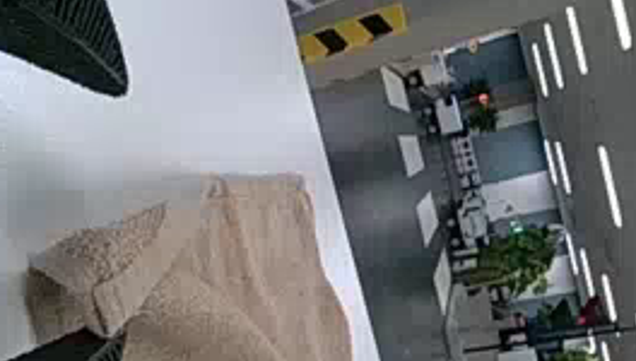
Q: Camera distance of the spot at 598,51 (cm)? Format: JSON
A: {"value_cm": 690.1}
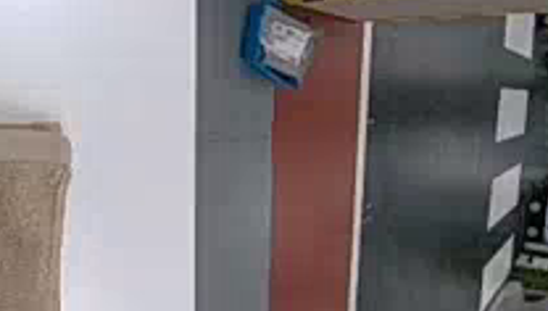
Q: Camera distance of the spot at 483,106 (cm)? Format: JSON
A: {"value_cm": 544.1}
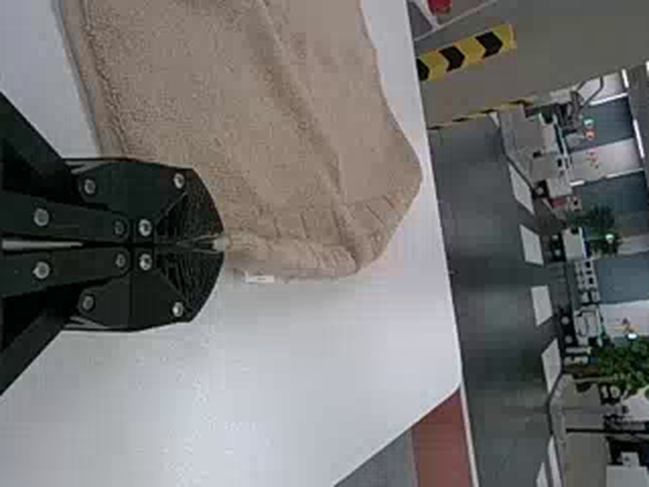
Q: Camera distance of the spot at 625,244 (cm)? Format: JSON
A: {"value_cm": 1143.5}
